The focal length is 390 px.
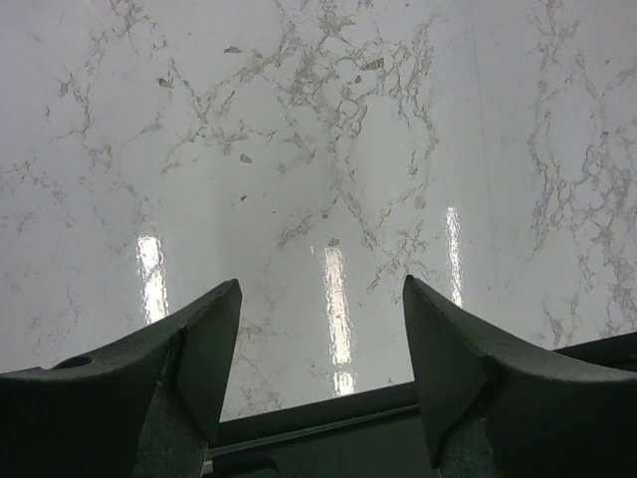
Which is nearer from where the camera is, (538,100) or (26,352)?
(26,352)

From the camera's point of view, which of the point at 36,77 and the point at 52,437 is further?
the point at 36,77

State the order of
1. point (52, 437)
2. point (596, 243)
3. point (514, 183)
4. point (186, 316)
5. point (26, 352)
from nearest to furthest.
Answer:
point (52, 437) < point (186, 316) < point (26, 352) < point (514, 183) < point (596, 243)

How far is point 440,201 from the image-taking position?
37.6 cm

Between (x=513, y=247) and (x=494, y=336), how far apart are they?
1.137ft

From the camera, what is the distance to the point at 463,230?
0.383 m

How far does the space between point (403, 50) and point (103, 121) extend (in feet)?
0.885

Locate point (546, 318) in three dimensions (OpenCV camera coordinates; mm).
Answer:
(237, 83, 411)

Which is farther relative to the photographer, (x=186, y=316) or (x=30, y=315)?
(x=30, y=315)

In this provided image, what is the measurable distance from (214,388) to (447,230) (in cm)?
31.0

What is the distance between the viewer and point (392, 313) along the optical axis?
36.3cm

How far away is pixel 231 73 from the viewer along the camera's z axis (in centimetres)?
32.4

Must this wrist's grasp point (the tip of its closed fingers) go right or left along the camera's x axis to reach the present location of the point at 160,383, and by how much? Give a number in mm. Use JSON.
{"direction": "left", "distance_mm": 31}

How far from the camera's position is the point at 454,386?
0.296 ft

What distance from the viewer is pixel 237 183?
32.5 cm

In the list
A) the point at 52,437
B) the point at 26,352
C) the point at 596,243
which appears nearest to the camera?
the point at 52,437

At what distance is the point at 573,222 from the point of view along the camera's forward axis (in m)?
0.420

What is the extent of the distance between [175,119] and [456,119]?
259 millimetres

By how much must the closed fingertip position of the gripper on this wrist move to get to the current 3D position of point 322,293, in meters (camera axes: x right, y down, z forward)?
(0.001, 0.028, 0.196)

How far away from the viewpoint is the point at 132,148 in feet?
0.996

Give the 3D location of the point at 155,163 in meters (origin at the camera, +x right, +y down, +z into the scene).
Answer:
(-0.134, -0.061, 0.308)

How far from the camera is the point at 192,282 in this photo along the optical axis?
0.316 m

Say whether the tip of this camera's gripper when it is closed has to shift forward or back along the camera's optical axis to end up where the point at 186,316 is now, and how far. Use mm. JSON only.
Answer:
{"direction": "back", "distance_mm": 45}

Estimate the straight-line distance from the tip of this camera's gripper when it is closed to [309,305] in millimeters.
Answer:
197

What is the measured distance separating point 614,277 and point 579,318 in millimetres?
67

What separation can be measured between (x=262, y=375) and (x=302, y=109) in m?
0.232

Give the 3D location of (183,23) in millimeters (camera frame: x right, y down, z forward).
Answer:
(-114, -176, 314)
